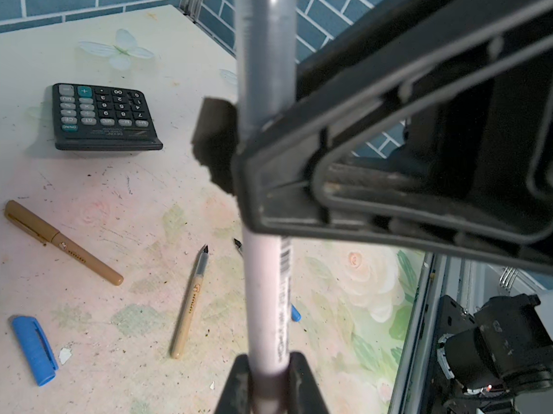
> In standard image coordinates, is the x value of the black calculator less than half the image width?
yes
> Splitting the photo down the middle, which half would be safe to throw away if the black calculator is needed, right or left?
right
